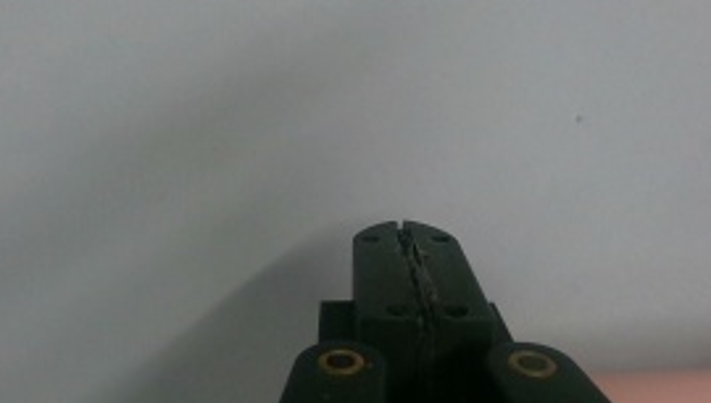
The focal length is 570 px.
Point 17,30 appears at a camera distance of 0.143 metres.
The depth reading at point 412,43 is 0.142 metres.
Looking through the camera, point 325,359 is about 0.073 metres away.
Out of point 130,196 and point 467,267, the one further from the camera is point 130,196.
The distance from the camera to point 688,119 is 0.137 metres.
